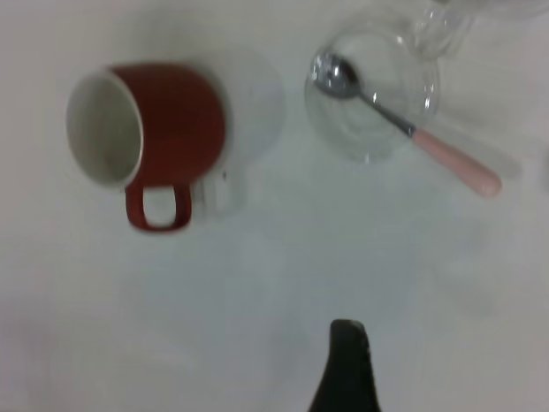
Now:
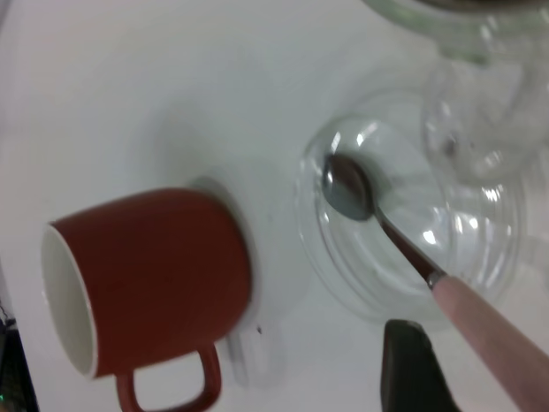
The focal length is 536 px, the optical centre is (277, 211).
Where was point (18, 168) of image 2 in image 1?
out of view
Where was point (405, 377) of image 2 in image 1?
on the gripper
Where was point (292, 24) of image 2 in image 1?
out of view
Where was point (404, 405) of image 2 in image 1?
on the gripper
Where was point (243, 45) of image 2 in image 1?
out of view
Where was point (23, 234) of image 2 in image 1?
out of view
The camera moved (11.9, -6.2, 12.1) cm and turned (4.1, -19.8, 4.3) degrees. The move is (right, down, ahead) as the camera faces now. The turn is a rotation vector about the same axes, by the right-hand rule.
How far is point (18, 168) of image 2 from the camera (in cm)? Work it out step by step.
Same point in image 1: out of view, so can't triangulate
Depth ≈ 62.2 cm
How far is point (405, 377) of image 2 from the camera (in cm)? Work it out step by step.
Same point in image 1: it moves with the camera, so can't triangulate
Depth ≈ 9.7 cm
